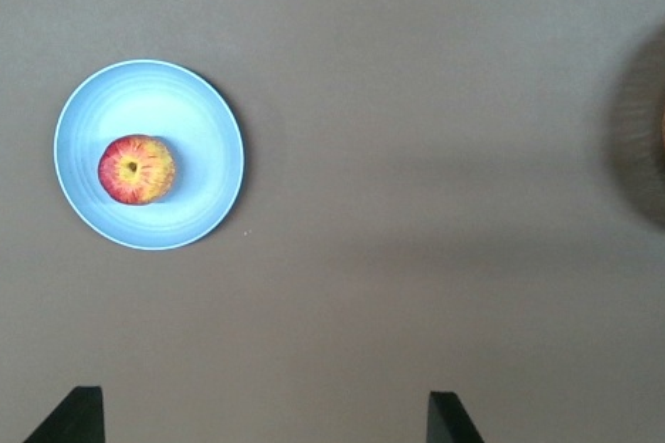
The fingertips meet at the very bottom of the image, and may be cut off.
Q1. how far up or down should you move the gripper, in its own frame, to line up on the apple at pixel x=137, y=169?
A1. 2.9 inches up.

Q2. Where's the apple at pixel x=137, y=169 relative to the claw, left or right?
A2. Left.

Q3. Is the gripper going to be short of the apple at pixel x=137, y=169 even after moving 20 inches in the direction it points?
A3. No.

